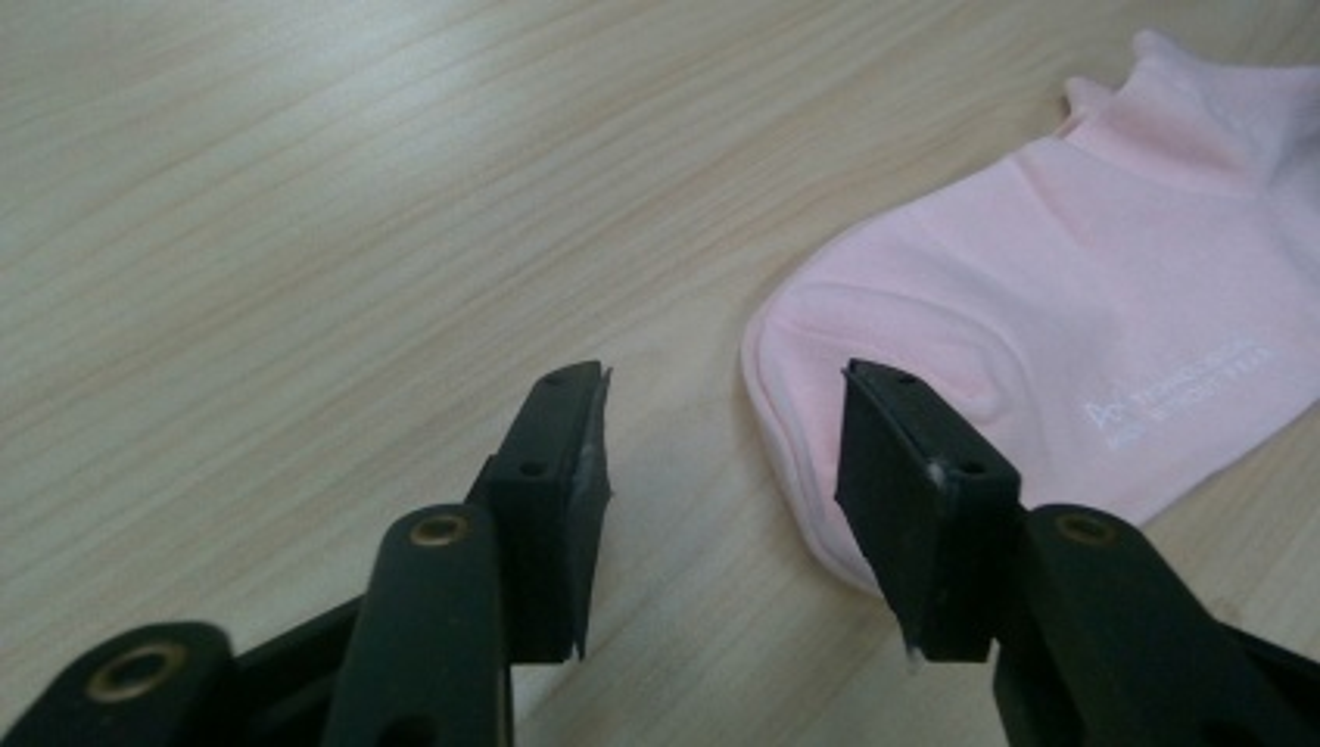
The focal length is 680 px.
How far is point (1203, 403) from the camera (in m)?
0.142
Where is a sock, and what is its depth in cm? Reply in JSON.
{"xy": [1088, 287], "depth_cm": 15.2}
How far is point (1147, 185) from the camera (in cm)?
16.4
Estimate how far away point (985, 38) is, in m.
0.196
